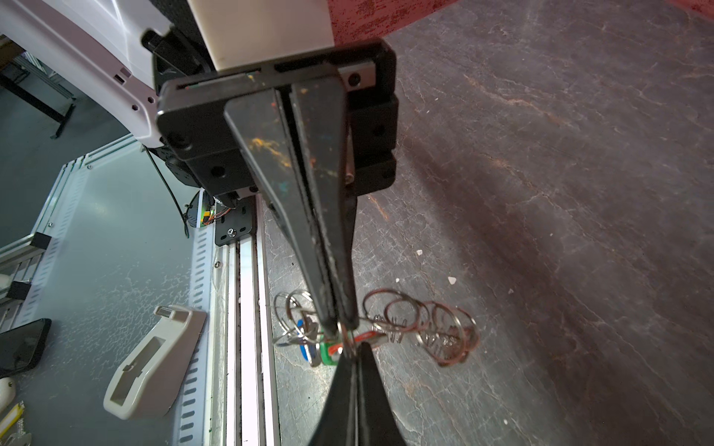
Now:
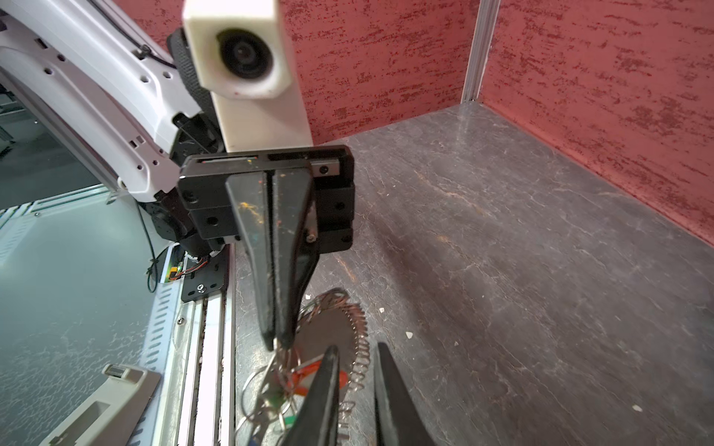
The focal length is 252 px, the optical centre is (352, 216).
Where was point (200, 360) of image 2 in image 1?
[239, 301]
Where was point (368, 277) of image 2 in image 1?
[404, 215]
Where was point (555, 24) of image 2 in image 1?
out of view
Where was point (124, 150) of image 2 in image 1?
[113, 89]
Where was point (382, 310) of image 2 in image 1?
[419, 252]
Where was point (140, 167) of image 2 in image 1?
[135, 108]
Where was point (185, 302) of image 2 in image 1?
[219, 246]
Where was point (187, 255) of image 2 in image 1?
[216, 200]
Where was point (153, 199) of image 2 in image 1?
[160, 143]
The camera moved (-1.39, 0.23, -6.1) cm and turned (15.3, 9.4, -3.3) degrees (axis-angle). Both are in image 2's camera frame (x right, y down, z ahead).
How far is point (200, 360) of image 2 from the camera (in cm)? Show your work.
Match in image 1: (239, 301)
Lens distortion: small, but non-square pixels can throw off triangulation
Depth by eye ≈ 35.0 cm
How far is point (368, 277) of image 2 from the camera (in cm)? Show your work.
Match in image 1: (404, 215)
Lens distortion: small
Corrected for the turn = (404, 215) rotated by (-15.3, -9.4, 3.3) degrees = (361, 285)
Parallax in y = 285 - 277 = 8 px, too small to triangulate
Depth by eye ≈ 40.3 cm
